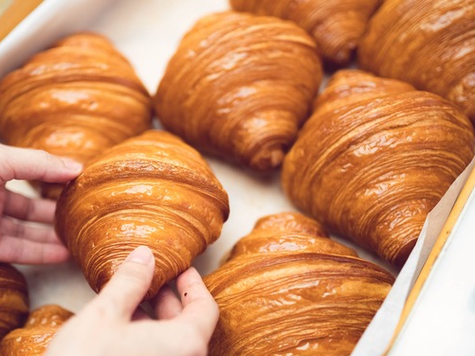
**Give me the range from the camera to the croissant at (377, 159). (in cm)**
It's roughly 48.1 centimeters from the lens.

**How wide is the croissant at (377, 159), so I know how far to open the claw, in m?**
I'd estimate 0.108 meters.

